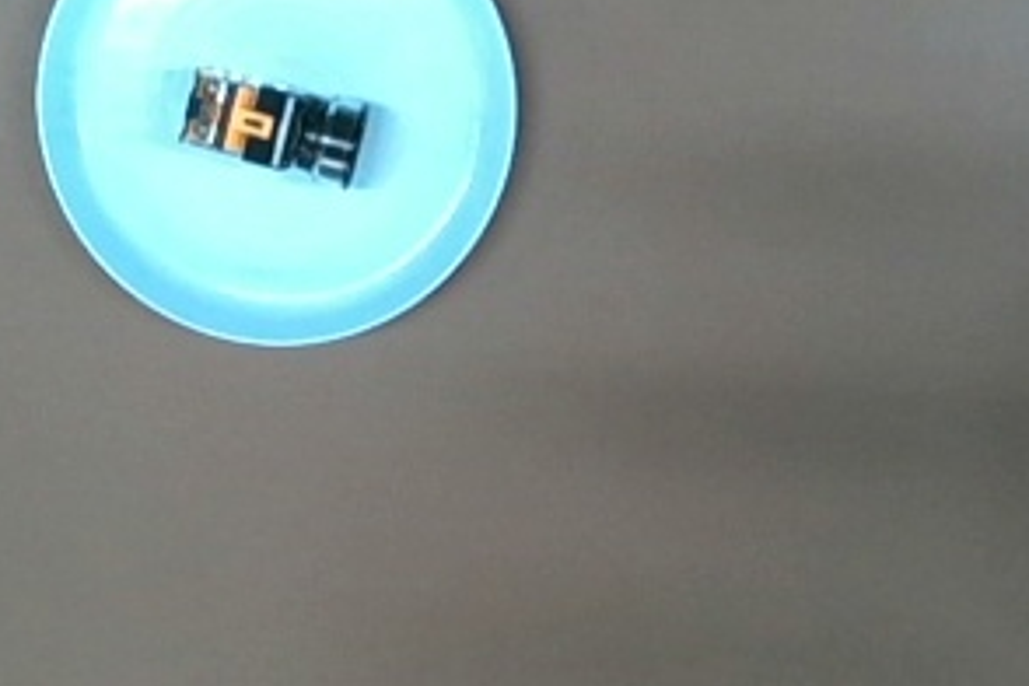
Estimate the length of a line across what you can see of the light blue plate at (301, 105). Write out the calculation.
Actual size ≈ 18.6 cm
Edges: (36, 105), (516, 105)
Size in the image = 516 - 36 = 480 px
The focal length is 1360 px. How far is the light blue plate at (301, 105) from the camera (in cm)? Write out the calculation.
Depth = focal length × actual size / size in the image = 1360 × 18.6 / 480 = 52.7 cm
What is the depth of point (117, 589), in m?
0.579
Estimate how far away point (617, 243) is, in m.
0.547
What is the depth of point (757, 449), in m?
0.561
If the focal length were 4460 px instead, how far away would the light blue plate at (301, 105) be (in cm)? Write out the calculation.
Depth = focal length × actual size / size in the image = 4460 × 18.6 / 480 = 172.8 cm
